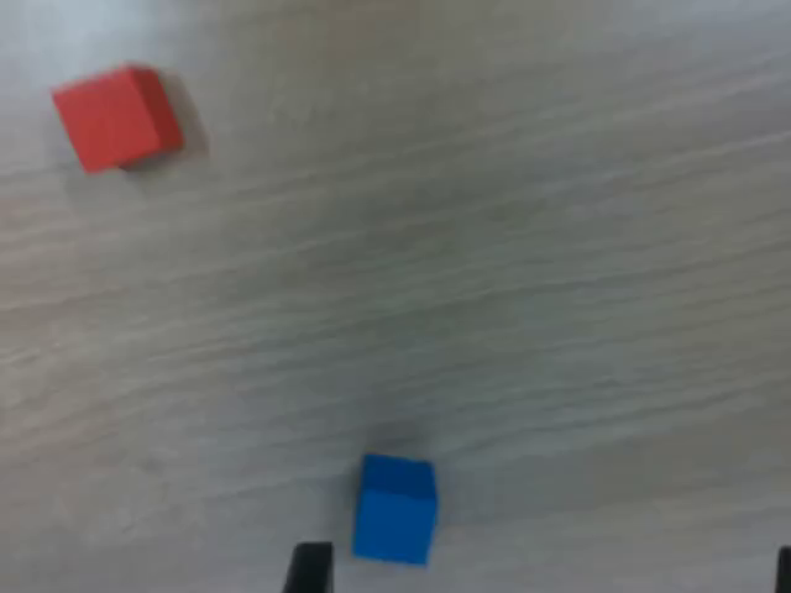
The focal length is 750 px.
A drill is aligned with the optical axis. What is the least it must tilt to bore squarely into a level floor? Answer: 13°.
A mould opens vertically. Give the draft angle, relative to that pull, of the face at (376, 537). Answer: 86°.
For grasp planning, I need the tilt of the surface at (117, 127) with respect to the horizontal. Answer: 1°.
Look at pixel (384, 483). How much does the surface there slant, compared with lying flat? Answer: 89°.
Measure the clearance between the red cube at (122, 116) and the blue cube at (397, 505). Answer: 121 mm.
